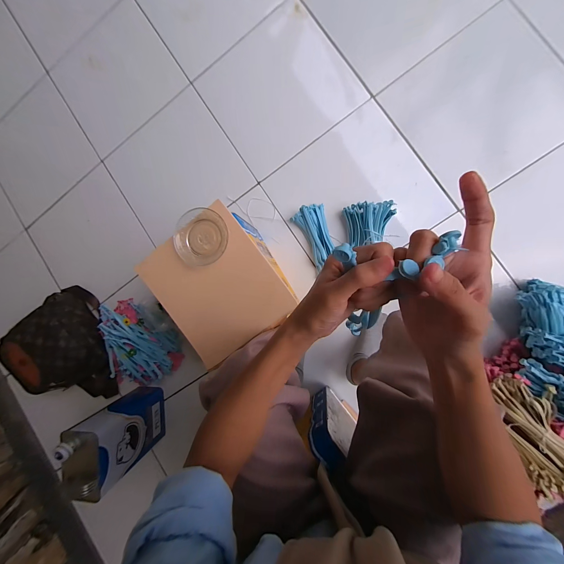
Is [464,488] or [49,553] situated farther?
[49,553]

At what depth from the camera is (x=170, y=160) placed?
75.0 cm

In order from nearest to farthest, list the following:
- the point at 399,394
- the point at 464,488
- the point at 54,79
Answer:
the point at 464,488, the point at 399,394, the point at 54,79

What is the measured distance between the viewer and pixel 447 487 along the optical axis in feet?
0.84

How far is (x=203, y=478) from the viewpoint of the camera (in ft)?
0.75

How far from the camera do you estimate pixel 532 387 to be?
0.50 metres

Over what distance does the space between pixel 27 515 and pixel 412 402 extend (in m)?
1.16

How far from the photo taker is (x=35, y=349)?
0.66 metres

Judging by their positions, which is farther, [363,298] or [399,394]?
[399,394]

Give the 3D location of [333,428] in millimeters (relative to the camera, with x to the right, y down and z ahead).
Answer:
(110, 310, 508)

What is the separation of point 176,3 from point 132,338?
94.9 centimetres

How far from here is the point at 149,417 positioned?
2.332ft

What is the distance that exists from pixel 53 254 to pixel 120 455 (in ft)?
2.32

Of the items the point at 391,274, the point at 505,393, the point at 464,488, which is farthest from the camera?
the point at 505,393

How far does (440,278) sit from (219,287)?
42.3cm

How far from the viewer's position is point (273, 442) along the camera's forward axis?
0.34 metres

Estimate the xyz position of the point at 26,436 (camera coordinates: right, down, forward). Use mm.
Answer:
(-838, 506, 785)

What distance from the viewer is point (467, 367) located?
197 millimetres

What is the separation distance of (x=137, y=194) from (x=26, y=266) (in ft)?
2.40

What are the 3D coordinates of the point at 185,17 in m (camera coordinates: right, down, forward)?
(-0.275, -0.754, 0.682)

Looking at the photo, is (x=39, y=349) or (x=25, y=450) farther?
(x=25, y=450)

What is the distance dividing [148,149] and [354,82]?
2.098ft

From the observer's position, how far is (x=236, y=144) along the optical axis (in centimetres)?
74.4
